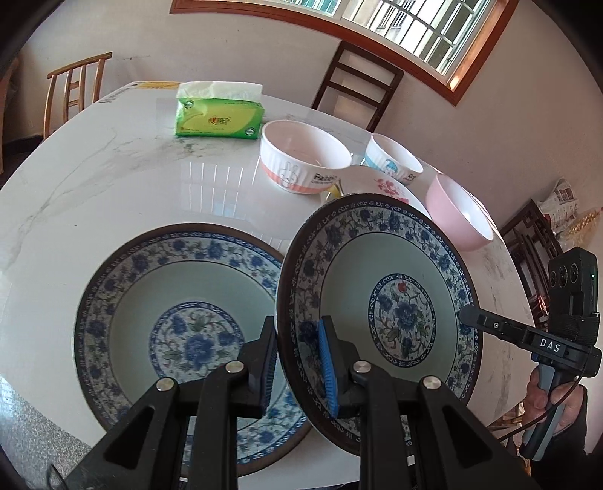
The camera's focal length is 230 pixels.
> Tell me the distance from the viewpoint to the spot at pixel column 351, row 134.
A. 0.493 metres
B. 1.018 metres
A. 0.493 metres
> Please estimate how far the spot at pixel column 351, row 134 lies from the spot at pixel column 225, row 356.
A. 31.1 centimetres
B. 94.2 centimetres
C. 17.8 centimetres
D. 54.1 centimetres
D. 54.1 centimetres
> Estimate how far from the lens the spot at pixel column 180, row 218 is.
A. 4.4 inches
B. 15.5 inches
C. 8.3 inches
C. 8.3 inches
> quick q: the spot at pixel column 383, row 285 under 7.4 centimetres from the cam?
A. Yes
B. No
B. No
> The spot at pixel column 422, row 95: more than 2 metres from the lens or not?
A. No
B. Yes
A. No
